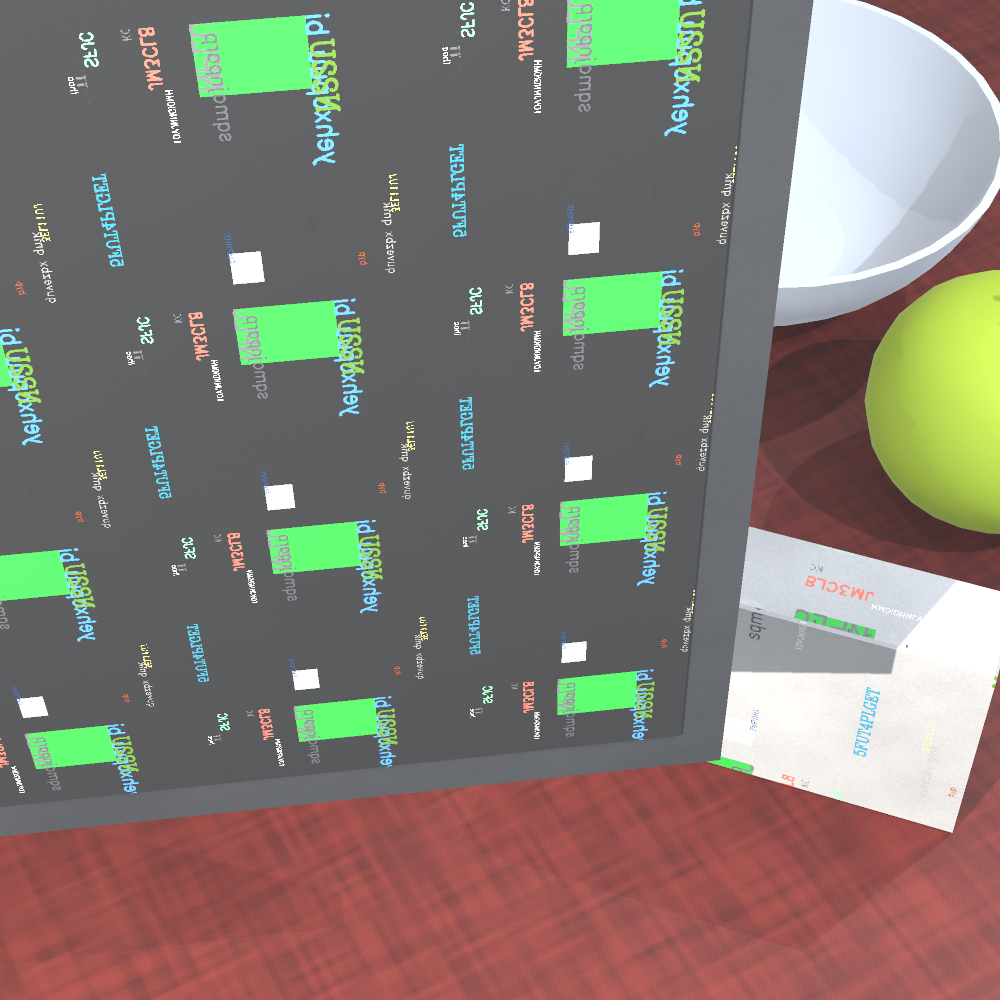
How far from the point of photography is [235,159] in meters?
0.277

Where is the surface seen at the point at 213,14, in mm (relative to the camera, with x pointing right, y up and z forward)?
(-38, 65, 260)

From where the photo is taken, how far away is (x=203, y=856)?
51.8cm

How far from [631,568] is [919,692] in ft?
0.506

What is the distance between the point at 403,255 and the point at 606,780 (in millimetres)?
267

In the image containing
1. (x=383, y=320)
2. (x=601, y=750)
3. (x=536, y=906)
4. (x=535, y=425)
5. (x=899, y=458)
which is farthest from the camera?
(x=899, y=458)

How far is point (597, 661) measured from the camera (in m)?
0.374

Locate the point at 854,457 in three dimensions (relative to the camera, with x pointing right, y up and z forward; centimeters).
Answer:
(11.1, 1.3, 61.2)

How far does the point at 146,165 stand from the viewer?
0.276m

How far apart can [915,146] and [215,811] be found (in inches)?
15.54

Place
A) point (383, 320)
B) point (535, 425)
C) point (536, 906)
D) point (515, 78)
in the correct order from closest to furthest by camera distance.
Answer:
point (515, 78) → point (383, 320) → point (535, 425) → point (536, 906)

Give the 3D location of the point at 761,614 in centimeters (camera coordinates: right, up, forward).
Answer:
(6.5, -2.8, 48.2)

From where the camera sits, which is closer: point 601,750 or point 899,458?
point 601,750

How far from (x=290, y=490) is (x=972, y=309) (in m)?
0.285

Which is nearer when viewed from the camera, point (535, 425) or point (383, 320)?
point (383, 320)

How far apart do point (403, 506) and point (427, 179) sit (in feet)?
0.231

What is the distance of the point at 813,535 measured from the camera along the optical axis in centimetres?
59.1

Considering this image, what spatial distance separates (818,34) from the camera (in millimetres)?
699

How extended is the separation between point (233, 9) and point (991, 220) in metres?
0.479

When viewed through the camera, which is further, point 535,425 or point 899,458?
point 899,458

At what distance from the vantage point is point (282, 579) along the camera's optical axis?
1.135 feet

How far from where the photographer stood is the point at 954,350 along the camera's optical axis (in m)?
0.547

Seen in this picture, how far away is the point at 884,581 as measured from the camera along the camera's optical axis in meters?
0.487
